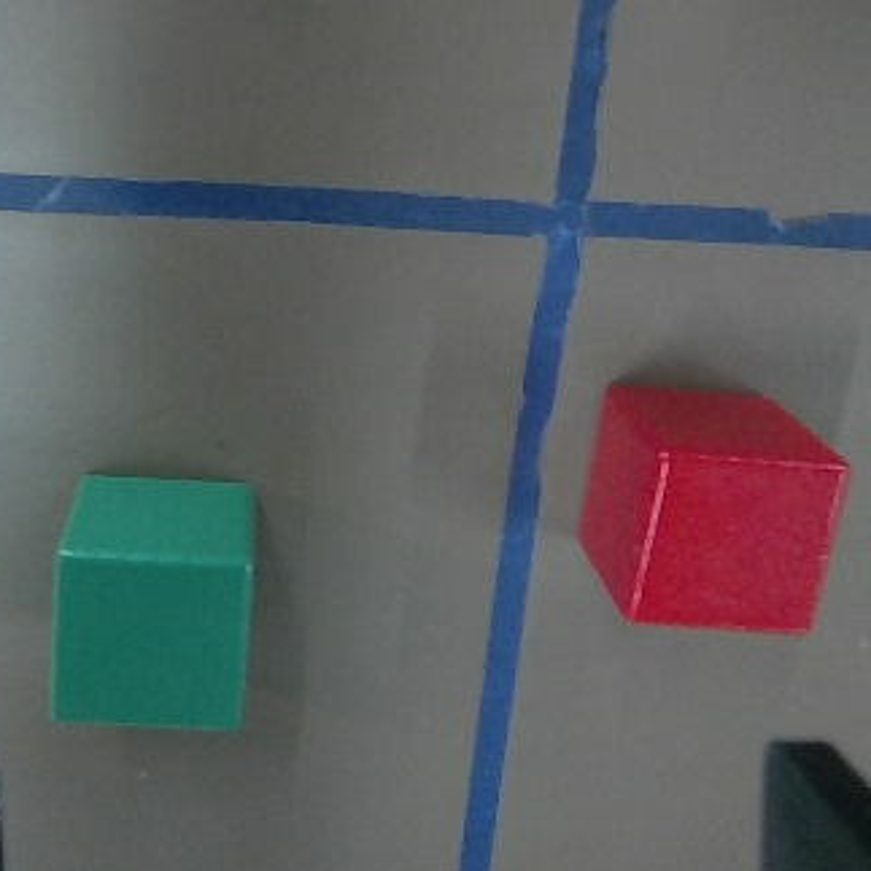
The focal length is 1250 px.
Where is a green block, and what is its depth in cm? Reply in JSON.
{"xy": [155, 554], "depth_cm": 31.0}
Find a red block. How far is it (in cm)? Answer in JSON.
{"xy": [713, 505], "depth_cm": 31.0}
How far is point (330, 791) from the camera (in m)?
0.388
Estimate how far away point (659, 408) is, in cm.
33.8
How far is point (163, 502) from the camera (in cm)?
33.8
